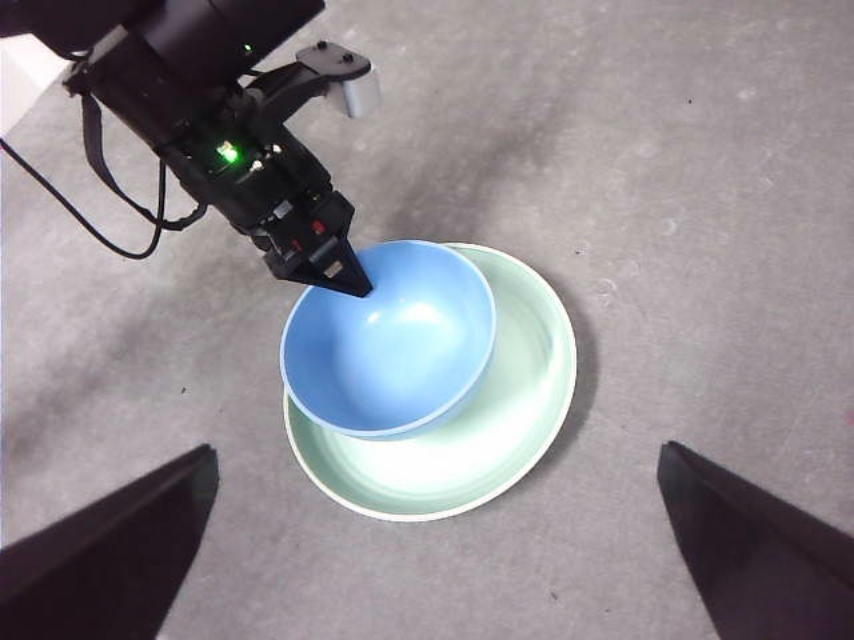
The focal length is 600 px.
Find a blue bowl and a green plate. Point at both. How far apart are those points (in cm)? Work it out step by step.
Blue bowl: pixel (380, 366), depth ≈ 41.8 cm
Green plate: pixel (437, 474), depth ≈ 38.1 cm
Gap in the image plane ≈ 7.6 cm
Depth gap = 41.8 - 38.1 = 3.7 cm
Straight-line distance = √(gap in the image plane² + depth gap²) = √(7.6² + 3.7²) = 8.5 cm
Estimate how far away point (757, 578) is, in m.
0.090
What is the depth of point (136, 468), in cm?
44.5
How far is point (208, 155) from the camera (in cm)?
30.5
